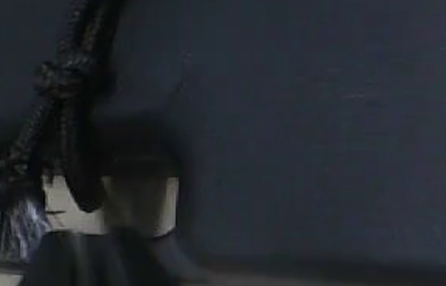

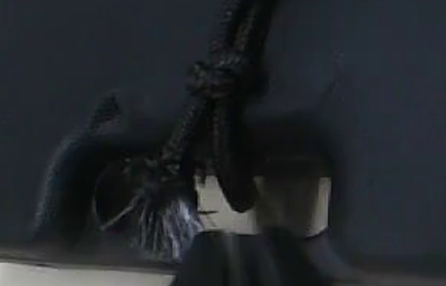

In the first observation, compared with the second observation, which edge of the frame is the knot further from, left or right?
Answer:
Right.
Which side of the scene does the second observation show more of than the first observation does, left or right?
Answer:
Left.
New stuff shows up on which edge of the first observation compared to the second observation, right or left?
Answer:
Right.
